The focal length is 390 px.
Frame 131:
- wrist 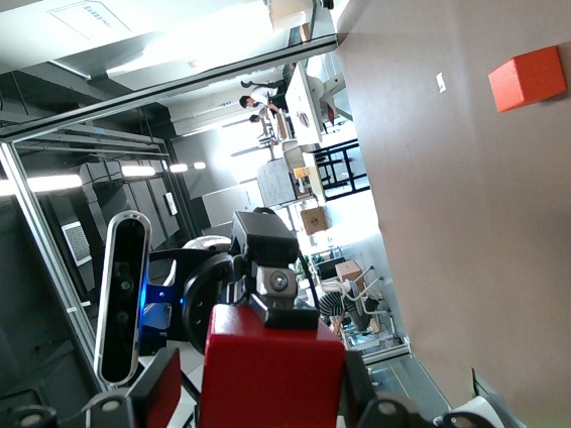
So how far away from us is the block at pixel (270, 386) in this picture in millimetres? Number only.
139
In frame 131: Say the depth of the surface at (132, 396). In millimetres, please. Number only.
118
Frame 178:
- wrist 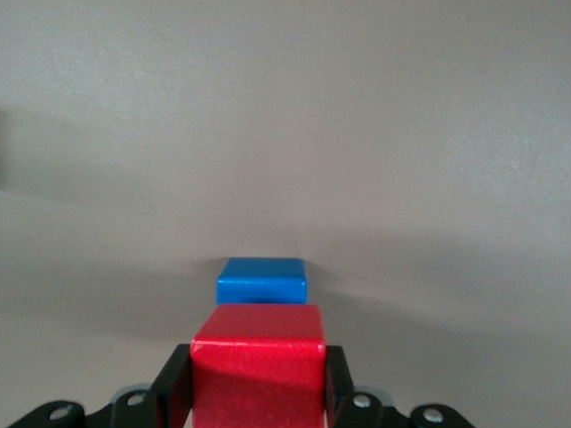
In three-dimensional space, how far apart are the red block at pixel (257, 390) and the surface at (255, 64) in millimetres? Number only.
188
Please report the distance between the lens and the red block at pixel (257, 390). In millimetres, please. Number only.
139
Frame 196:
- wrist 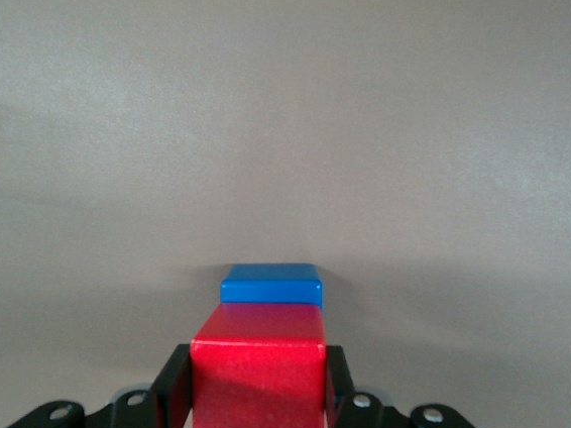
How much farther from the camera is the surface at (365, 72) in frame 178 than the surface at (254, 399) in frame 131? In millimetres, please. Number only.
104
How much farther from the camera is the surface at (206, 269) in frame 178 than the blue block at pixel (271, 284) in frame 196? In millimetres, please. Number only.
70
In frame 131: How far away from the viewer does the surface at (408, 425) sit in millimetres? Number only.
107
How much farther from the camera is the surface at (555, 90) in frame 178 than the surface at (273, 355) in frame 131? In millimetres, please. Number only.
107
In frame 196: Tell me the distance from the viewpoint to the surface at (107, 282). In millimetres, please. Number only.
234
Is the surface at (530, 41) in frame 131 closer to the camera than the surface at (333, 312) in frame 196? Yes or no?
no
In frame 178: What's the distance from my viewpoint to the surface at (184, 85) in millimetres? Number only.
245
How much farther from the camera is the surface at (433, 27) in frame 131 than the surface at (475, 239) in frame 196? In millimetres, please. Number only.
430
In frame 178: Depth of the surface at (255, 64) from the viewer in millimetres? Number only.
243
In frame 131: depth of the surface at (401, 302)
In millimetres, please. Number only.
1438
